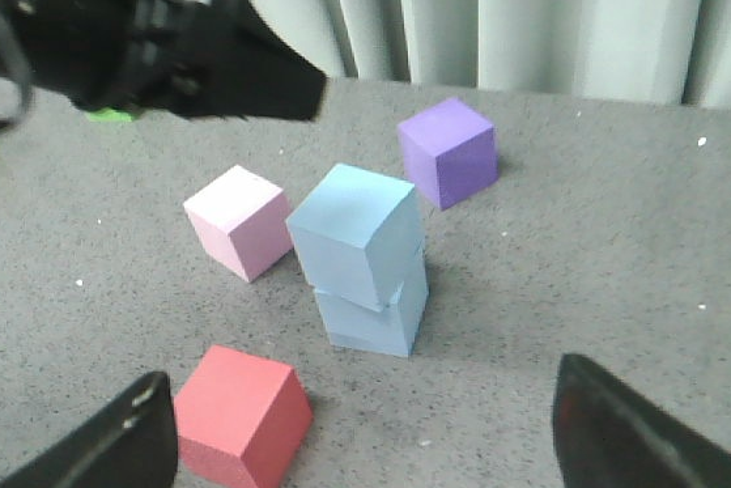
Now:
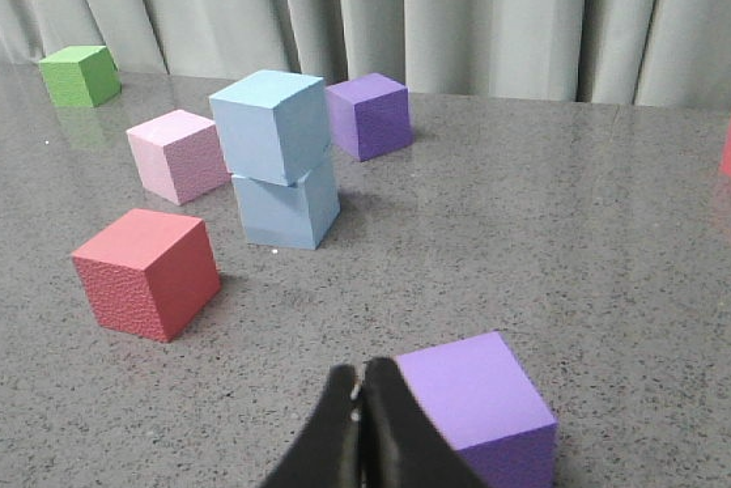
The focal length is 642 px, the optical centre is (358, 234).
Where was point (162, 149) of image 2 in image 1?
[227, 235]
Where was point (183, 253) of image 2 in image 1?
[276, 413]
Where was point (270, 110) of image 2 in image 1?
[362, 249]
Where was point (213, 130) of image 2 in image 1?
[281, 199]
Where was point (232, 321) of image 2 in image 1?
[332, 470]
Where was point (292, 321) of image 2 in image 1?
[398, 473]
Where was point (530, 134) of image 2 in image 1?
[635, 163]
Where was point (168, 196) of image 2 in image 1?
[235, 270]
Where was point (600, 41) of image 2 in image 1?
[720, 39]
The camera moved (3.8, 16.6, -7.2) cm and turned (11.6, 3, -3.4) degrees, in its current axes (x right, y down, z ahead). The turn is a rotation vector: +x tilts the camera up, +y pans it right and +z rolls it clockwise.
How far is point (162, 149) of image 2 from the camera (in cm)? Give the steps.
In image 1: (227, 235)
Lens distortion: small
Corrected for the turn = (227, 235) rotated by (-11.6, -3, 3.4) degrees = (185, 358)
Parallax in y = 358 − 149 = 209 px
Pixels from centre = 358 − 234 = 124 px
Depth = (focal length × move down − pixels from centre × move ahead) / parallax = (642 × 16.6 − 124 × (-7.2)) / 209 = (10657.2 − (-892.8)) / 209 = 11550 / 209 = 55.3 cm
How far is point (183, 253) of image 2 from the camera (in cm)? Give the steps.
In image 1: (276, 413)
Lens distortion: small
Corrected for the turn = (276, 413) rotated by (-11.6, -3, 3.4) degrees = (218, 559)
Parallax in y = 559 − 253 = 306 px
Pixels from centre = 559 − 234 = 325 px
Depth = (focal length × move down − pixels from centre × move ahead) / parallax = (642 × 16.6 − 325 × (-7.2)) / 306 = (10657.2 − (-2340)) / 306 = 12997.2 / 306 = 42.5 cm
